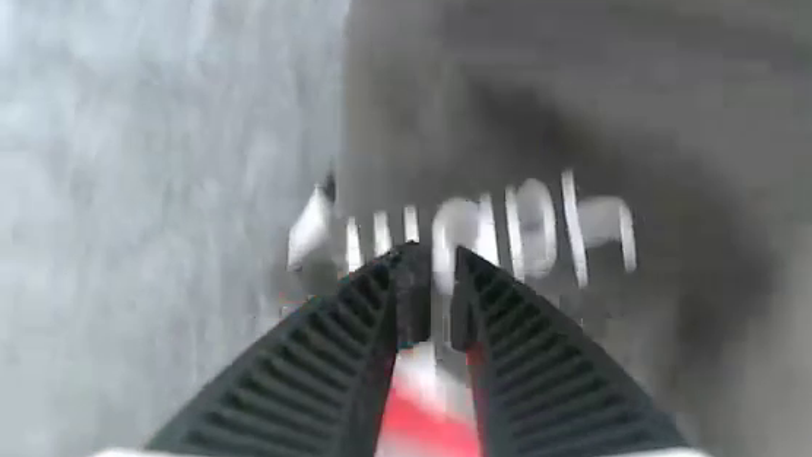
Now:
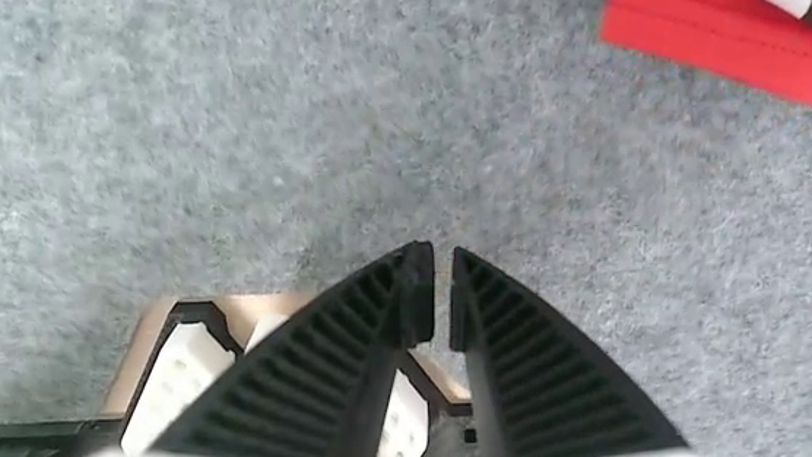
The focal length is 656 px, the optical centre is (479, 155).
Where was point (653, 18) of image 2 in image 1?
hidden
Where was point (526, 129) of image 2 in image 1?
hidden
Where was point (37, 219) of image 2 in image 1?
out of view
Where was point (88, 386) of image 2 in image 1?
out of view
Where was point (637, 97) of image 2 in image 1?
hidden
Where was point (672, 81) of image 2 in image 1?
hidden
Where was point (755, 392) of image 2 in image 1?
out of view
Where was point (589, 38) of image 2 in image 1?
hidden
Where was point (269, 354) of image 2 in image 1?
on the gripper
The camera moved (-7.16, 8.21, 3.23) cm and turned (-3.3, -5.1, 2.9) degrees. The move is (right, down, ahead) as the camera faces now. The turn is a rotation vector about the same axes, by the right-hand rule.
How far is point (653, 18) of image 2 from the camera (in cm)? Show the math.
Match in image 1: hidden, so can't triangulate
Depth by eye ≈ 16.8 cm
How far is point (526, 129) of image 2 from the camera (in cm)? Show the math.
Match in image 1: hidden, so can't triangulate
Depth by eye ≈ 21.8 cm
